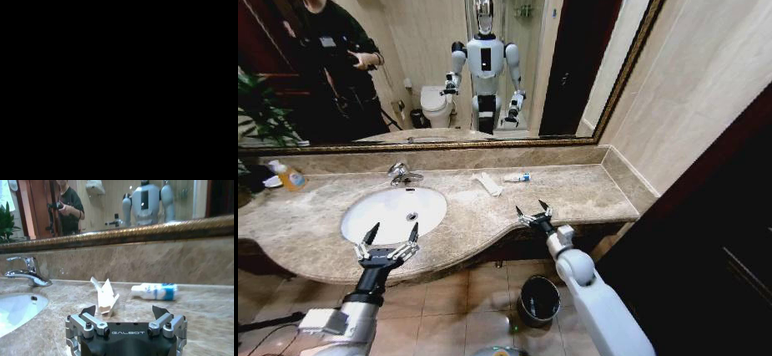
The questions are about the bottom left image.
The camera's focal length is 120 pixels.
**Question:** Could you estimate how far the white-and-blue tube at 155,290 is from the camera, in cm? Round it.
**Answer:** around 37 centimeters

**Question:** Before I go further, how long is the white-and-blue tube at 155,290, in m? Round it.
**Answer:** around 0.14 meters

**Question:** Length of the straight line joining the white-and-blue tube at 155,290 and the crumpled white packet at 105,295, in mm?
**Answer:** around 156 millimeters

